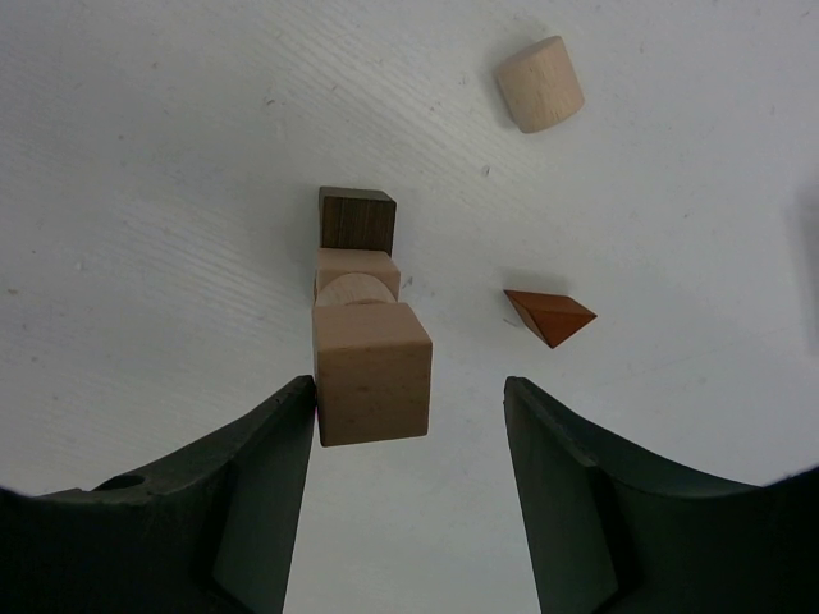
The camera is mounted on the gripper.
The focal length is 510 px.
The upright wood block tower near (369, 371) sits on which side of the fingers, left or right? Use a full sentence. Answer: From the hand's current position, the upright wood block tower near (369, 371) is to the left.
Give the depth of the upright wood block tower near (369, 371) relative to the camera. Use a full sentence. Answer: The scene depth at the upright wood block tower near (369, 371) is 12.7 cm.
